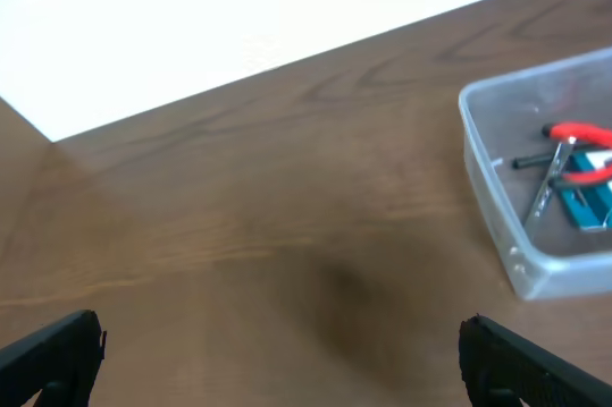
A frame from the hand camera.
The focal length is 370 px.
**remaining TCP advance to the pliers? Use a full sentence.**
The fingertips would come level with the pliers after a forward move of 0.267 m.

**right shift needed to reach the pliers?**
Yes.

